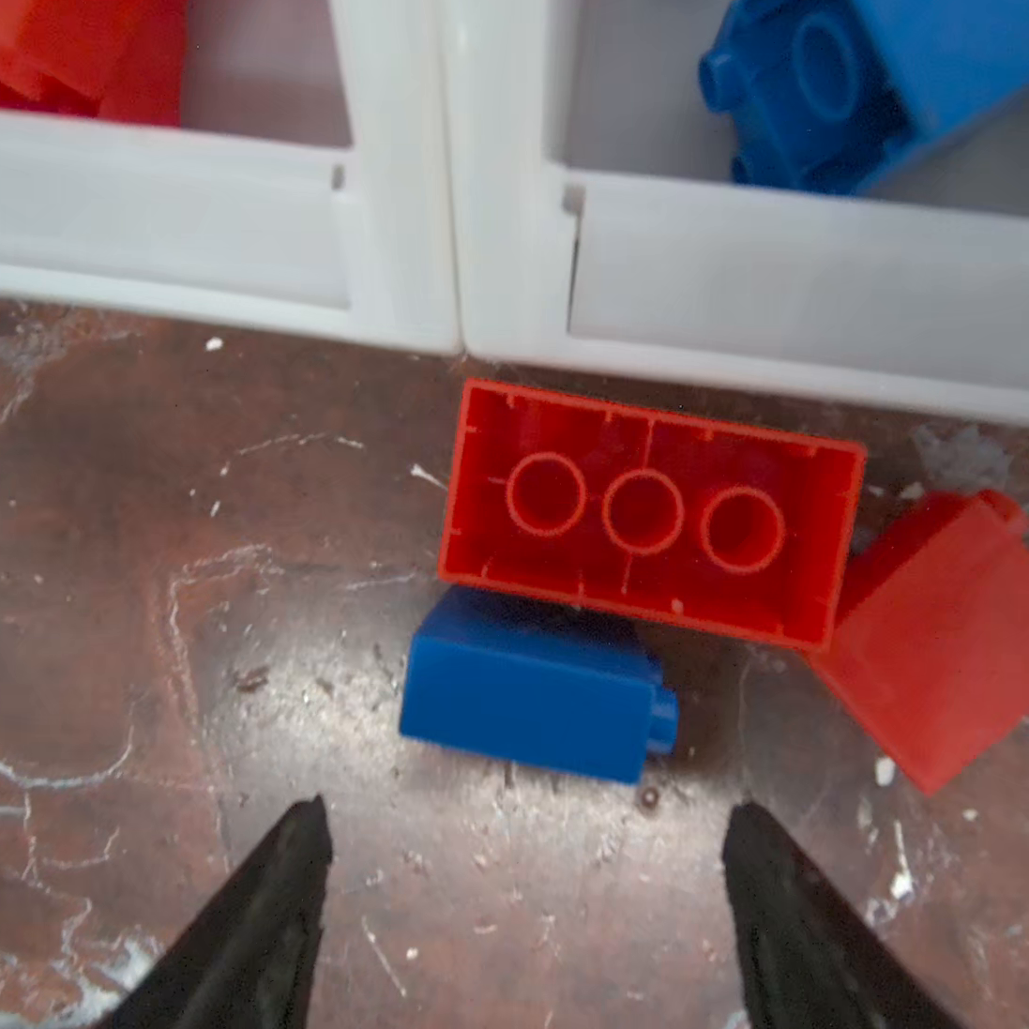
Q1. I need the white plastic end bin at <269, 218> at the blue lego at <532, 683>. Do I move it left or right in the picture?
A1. right

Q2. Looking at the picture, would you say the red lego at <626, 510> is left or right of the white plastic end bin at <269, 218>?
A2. right

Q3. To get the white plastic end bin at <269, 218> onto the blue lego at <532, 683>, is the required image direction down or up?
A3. down

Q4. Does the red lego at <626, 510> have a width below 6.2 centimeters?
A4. Yes

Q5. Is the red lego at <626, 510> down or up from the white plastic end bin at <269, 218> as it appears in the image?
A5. down

